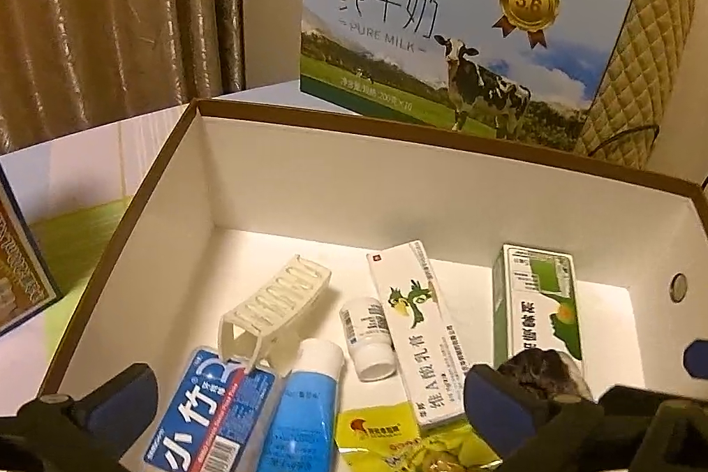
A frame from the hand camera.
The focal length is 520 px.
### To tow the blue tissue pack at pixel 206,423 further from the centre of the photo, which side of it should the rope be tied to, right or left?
left

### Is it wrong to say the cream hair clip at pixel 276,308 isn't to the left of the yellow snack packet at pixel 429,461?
yes

